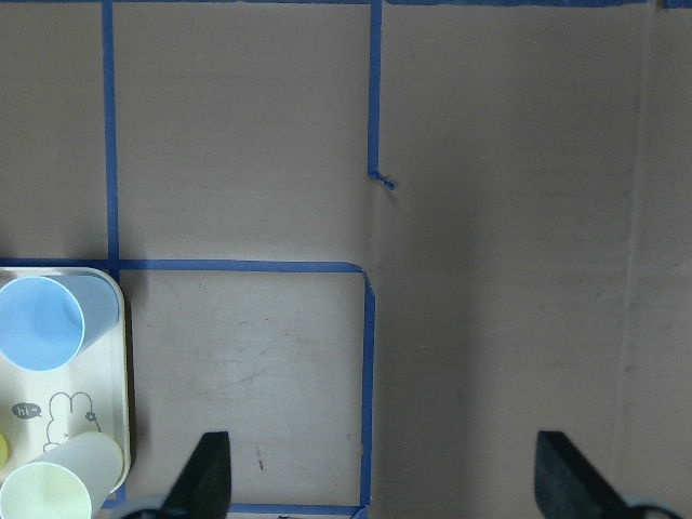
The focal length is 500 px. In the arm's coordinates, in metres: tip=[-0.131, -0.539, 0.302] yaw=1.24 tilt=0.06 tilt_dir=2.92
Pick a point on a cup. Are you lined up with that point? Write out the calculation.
Cup: pixel (51, 481)
Going straight down, the gripper lands at: (367, 306)
Offset right in the picture ≈ -0.297 m
Offset up in the picture ≈ -0.155 m
Picture right, in the arm's axes = (cos(yaw), sin(yaw)) = (cos(1.24), sin(1.24)) = (0.325, 0.946)
Picture up, in the arm's axes = (-sin(yaw), cos(yaw)) = (-0.946, 0.325)
Move = offset right · picture right + offset up · picture up = -0.297 · (0.325, 0.946) + (-0.155) · (-0.946, 0.325) = (0.050, -0.331) m
Target = tip + move = (-0.131, -0.539) + (0.050, -0.331) = (-0.081, -0.870) m
Length of the move = √(0.050² + (-0.331)²) = 0.335 m
Lined up (within 0.02 m)? 0.335 ≥ 0.02, so no
